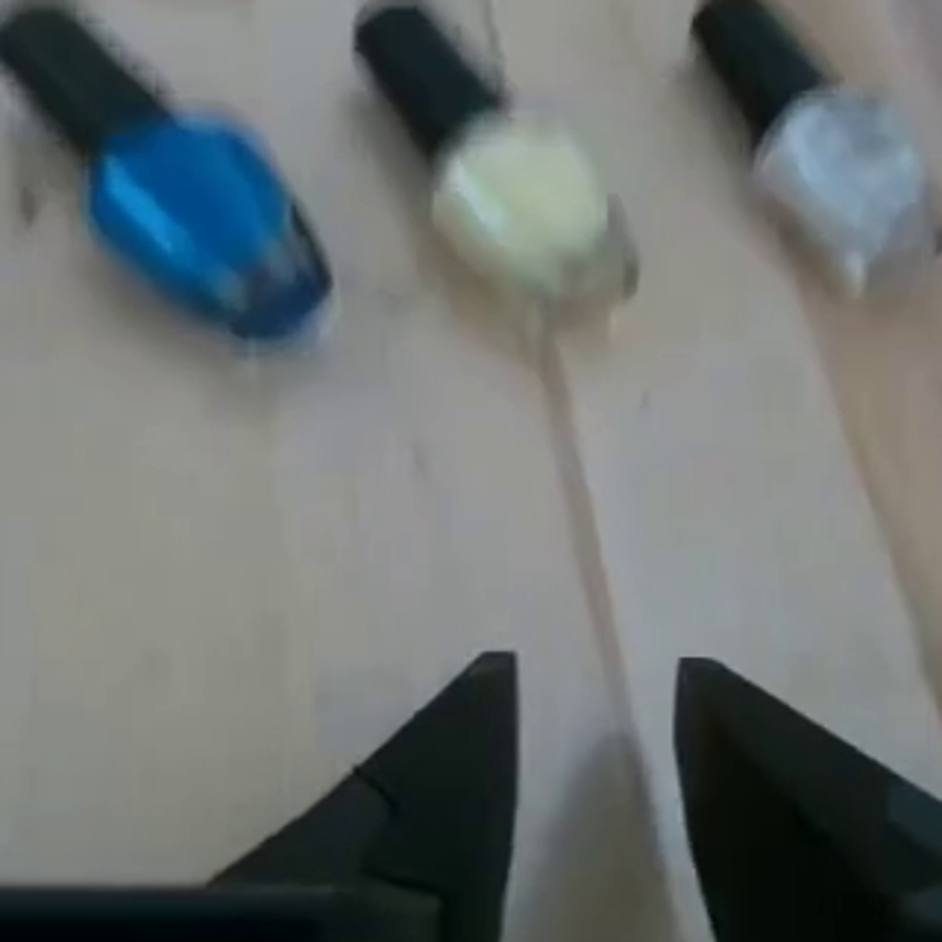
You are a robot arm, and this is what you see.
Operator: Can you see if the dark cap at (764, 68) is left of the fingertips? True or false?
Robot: false
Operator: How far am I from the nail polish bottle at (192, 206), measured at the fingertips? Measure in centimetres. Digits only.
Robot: 8.3
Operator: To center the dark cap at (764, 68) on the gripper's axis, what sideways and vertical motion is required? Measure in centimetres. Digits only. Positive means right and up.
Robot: [3.4, 7.4]
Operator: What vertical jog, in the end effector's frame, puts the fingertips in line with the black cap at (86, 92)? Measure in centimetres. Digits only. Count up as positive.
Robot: 6.7
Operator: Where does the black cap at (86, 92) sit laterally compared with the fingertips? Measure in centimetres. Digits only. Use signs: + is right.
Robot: -7.1
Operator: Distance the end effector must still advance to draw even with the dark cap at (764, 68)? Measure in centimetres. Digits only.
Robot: 9.0
